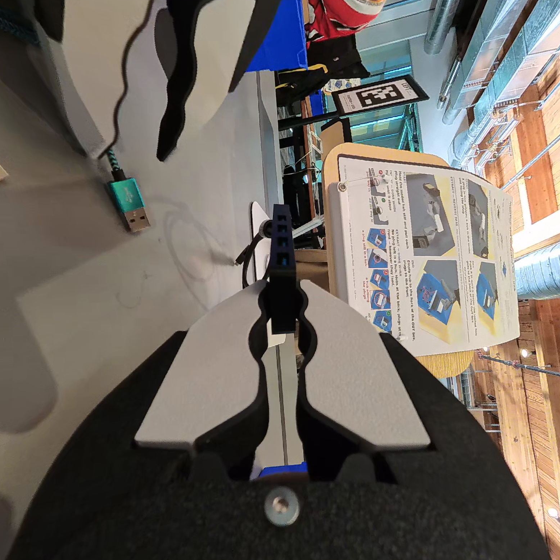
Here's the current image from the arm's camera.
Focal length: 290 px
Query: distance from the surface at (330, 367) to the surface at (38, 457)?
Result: about 12.5 centimetres
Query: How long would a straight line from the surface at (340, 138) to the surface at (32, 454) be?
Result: about 300.1 centimetres
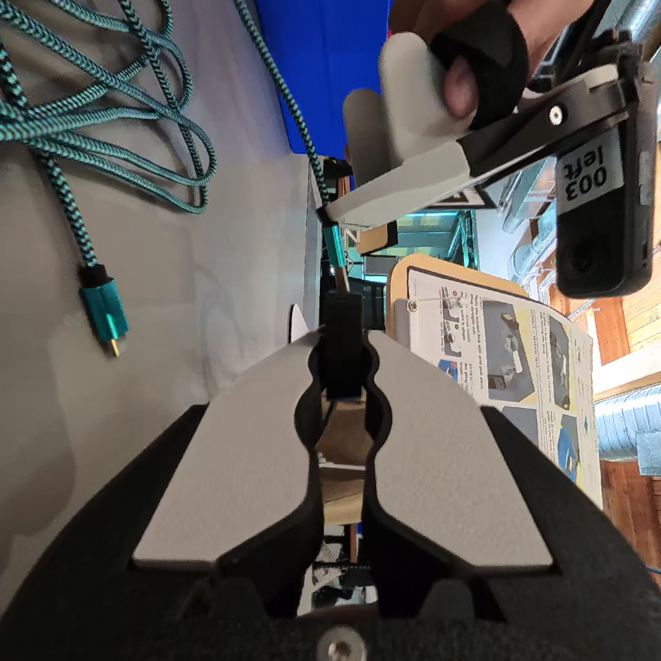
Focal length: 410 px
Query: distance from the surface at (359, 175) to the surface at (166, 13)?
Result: about 10.1 centimetres
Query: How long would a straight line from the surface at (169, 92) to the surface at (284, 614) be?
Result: about 32.3 centimetres
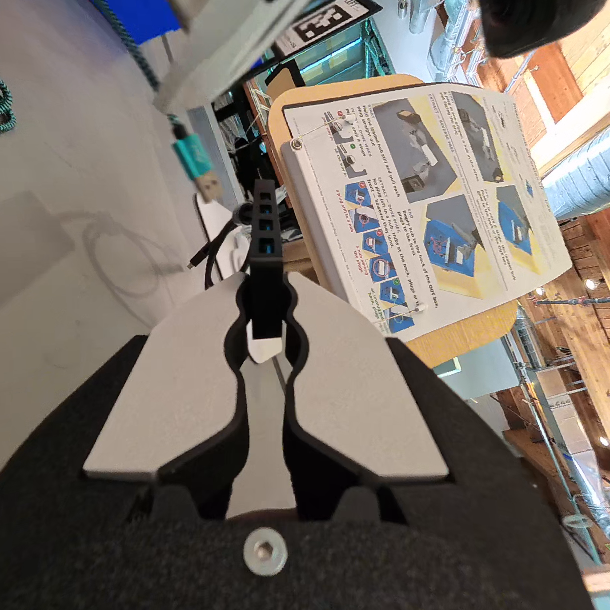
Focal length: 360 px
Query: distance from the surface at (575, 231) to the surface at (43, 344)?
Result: about 563.6 centimetres
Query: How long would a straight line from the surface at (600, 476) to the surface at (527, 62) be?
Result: about 496.5 centimetres
